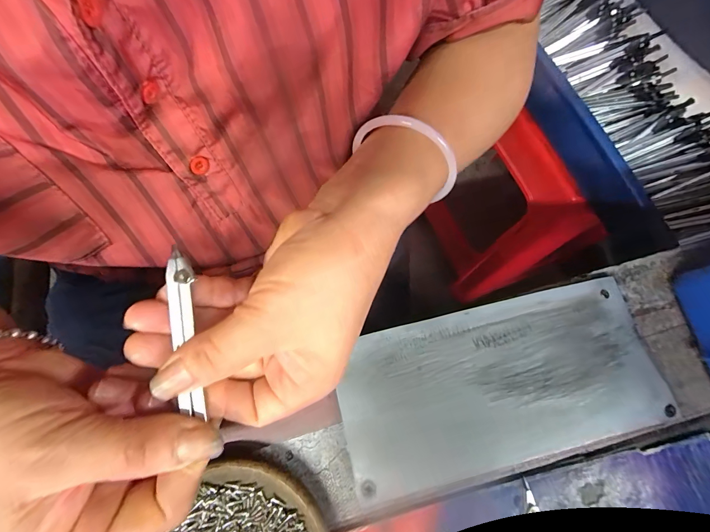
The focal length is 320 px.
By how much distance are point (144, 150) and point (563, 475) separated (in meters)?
0.328

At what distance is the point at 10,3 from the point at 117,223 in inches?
4.94

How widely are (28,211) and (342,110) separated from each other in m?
0.195

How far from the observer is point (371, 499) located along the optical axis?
0.607 ft

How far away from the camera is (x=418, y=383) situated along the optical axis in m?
0.201

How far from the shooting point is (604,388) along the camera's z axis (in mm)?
200

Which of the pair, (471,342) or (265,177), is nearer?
(471,342)

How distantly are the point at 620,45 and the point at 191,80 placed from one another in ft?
1.628

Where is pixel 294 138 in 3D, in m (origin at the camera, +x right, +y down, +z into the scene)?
(-0.046, -0.096, 0.238)

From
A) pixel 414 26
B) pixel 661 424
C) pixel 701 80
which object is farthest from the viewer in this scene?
pixel 701 80

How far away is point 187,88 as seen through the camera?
0.180 meters

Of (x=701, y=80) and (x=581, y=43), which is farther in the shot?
(x=701, y=80)

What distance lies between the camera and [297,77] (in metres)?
0.194

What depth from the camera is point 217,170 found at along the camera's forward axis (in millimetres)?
233

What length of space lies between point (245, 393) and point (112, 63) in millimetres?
165

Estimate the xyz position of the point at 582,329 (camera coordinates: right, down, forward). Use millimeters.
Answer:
(149, 42, 207)

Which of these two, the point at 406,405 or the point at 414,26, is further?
the point at 406,405

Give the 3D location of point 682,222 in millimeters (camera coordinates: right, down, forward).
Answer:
(376, -50, 364)

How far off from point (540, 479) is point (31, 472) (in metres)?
0.247

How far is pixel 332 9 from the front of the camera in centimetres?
17.3

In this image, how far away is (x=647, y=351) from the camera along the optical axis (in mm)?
207

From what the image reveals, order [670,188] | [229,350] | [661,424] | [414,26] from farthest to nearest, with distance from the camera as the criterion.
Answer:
1. [670,188]
2. [661,424]
3. [414,26]
4. [229,350]

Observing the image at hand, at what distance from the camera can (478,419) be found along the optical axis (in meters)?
0.196
